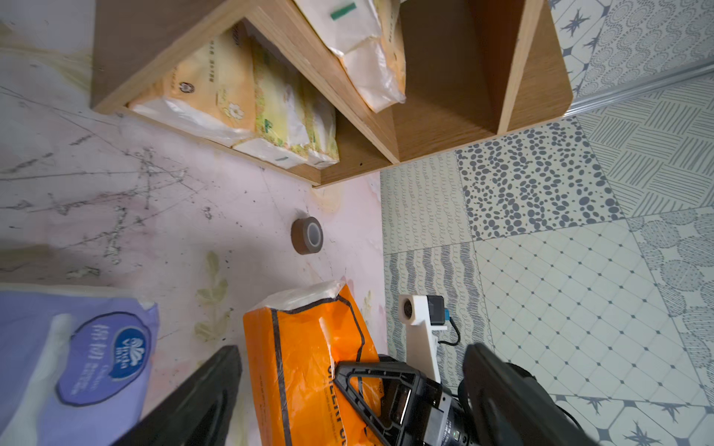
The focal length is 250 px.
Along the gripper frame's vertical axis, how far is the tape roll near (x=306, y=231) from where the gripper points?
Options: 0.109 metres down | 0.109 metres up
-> 0.109 metres down
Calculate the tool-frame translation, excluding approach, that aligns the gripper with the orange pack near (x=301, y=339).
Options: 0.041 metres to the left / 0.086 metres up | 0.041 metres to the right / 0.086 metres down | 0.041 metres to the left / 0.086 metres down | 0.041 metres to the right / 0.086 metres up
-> 0.041 metres to the left / 0.086 metres down
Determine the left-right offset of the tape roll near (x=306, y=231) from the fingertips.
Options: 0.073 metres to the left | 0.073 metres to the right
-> 0.073 metres to the left
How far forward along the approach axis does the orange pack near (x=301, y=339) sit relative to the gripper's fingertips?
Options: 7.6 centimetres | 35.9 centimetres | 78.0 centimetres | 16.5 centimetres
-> 7.6 centimetres
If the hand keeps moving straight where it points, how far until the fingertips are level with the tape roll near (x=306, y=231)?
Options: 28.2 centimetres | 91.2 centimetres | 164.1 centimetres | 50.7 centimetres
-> 28.2 centimetres
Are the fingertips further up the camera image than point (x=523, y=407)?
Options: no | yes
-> yes
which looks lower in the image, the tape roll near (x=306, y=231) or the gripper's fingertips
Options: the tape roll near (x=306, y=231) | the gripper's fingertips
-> the gripper's fingertips
